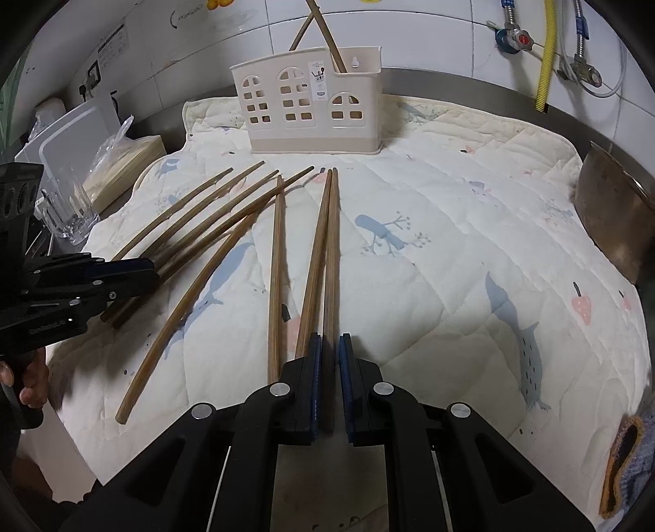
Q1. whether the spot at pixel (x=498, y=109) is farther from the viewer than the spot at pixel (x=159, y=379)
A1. yep

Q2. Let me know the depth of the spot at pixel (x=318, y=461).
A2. 3.5 inches

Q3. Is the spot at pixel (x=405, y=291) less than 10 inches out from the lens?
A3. yep

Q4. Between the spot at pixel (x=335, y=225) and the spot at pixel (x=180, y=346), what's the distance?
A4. 5.5 inches

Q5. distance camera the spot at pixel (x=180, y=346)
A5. 5.2 inches

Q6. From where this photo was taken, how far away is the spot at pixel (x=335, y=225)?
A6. 7.4 inches

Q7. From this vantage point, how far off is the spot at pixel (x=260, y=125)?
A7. 11.6 inches

